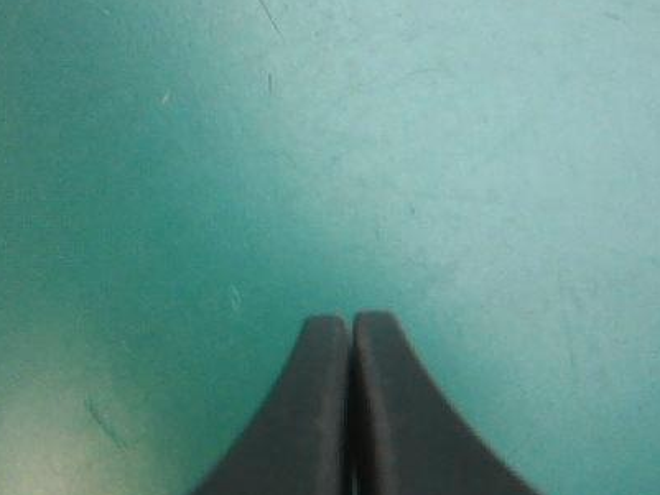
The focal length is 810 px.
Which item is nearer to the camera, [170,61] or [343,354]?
[343,354]

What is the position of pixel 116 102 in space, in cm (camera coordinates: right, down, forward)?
(-6.7, -4.6, 25.4)

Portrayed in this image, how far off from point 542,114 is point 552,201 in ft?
0.090

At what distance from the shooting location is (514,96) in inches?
9.90

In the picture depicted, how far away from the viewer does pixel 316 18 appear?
9.95 inches

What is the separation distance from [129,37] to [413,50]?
0.090m

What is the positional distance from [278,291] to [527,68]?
10.5cm

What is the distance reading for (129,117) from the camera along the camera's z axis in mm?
253

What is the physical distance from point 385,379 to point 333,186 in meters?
0.158

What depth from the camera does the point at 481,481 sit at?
77mm

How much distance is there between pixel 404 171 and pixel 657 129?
8.0 cm

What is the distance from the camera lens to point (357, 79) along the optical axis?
9.93 inches

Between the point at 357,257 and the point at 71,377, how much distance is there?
0.304ft

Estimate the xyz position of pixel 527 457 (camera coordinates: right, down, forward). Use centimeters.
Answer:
(5.8, 6.1, 24.8)

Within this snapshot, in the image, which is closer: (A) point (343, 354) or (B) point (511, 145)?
(A) point (343, 354)

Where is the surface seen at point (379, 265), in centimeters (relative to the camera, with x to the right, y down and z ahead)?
(1.5, 0.5, 25.0)

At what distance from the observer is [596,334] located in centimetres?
24.9

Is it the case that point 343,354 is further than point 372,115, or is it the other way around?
point 372,115

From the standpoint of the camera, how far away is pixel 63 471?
249 millimetres

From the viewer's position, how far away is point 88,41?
0.834 feet

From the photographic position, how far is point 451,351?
0.817ft
